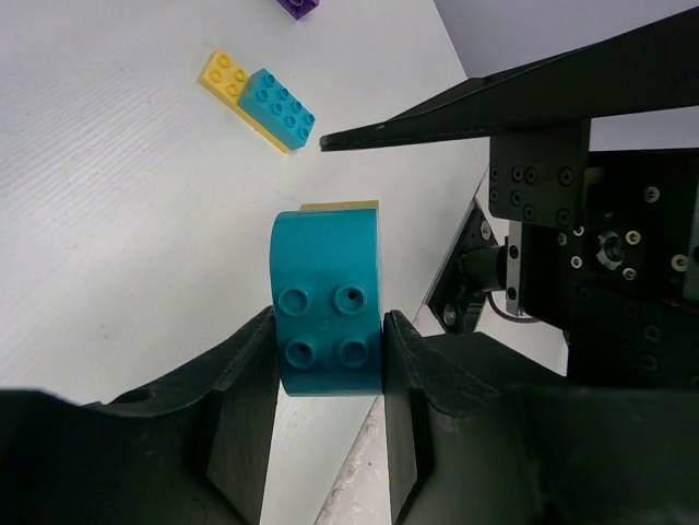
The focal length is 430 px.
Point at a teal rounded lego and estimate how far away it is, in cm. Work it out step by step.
Pixel: (323, 251)
Opposite edges: (323, 210), (328, 395)
Apparent size = √((328 − 323)² + (395 − 210)²) = 185 px
True size ≈ 5.8 cm
Distance = focal length × true size / apparent size = 430 × 5.8 / 185 = 13.5 cm
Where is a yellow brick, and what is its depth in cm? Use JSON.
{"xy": [222, 77], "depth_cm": 33.4}
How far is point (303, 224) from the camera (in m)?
0.129
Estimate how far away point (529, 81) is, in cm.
12.5
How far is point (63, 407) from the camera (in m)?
0.040
